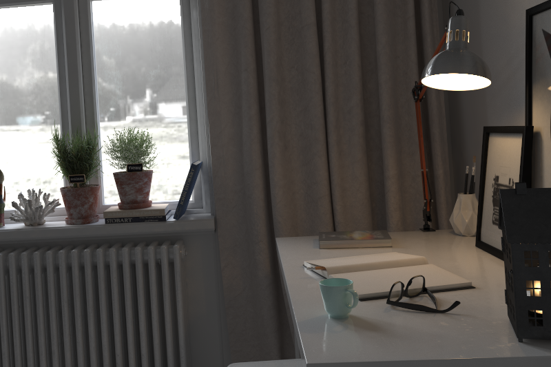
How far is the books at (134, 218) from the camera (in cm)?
235.5
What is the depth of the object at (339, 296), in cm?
115.7
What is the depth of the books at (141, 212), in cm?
235.0
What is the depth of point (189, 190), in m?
2.284
